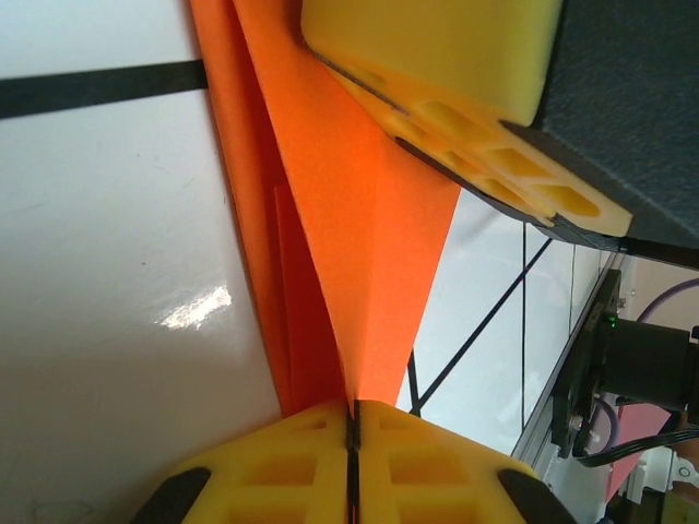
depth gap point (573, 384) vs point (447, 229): 7 in
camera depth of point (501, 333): 7 in
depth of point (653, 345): 13 in
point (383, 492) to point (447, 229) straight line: 3 in
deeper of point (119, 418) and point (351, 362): Point (351, 362)
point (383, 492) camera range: 2 in
